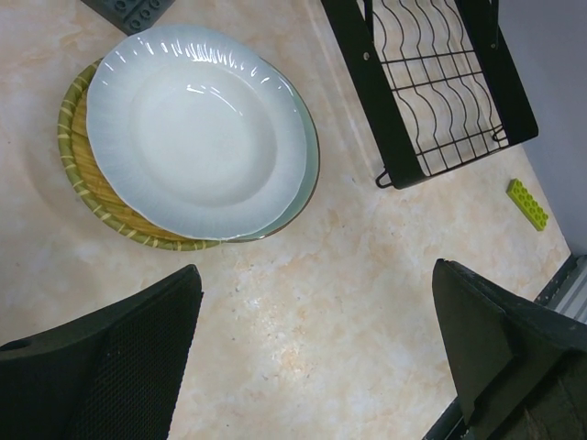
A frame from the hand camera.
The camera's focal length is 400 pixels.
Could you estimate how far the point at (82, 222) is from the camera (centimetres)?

About 33.5 centimetres.

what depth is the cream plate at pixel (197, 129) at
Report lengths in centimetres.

About 36.1 centimetres.

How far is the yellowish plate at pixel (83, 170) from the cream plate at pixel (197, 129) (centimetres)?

About 10.0 centimetres.

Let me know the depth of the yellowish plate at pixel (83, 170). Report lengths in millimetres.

About 305 millimetres.

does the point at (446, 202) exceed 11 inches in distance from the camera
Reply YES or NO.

YES.

